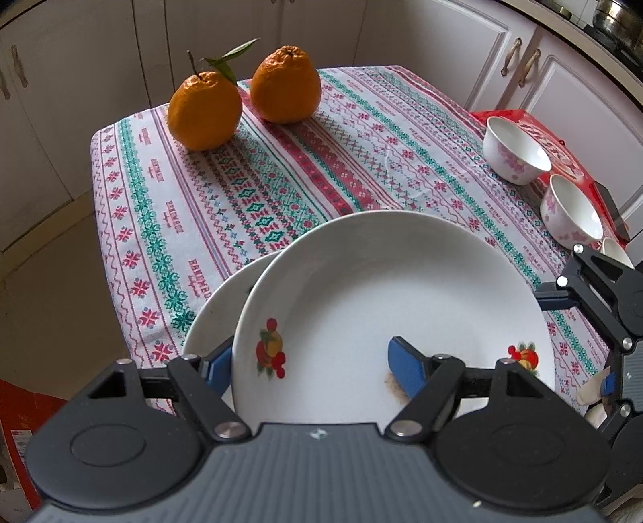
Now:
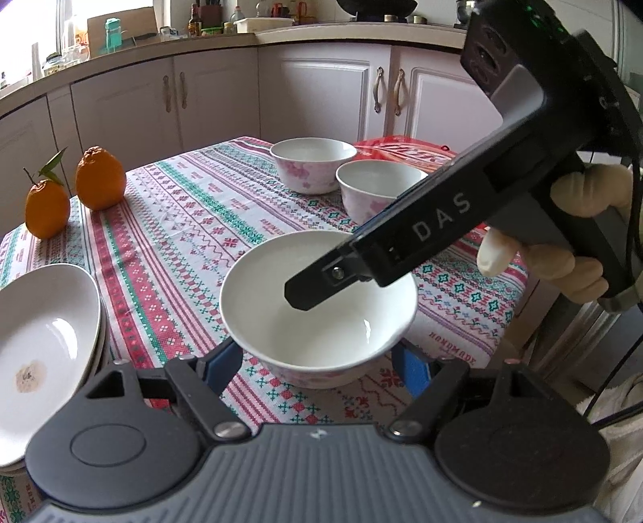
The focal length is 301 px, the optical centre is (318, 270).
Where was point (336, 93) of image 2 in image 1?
[464, 39]
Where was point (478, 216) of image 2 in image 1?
moved
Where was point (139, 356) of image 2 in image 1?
hidden
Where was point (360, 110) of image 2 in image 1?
[485, 64]
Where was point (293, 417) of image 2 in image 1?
hidden
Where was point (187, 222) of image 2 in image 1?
[420, 181]
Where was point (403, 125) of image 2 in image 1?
[522, 98]
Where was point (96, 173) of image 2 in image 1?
[298, 83]
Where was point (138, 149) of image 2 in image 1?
[232, 34]
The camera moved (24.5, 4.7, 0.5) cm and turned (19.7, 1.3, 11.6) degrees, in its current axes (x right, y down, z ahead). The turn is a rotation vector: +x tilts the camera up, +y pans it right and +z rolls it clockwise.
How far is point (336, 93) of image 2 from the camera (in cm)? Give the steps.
In image 1: (464, 39)
Lens distortion: too large to triangulate
Depth: about 85.7 cm
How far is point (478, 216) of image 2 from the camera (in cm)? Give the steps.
In image 1: it moved, so can't triangulate
Depth: about 8.7 cm
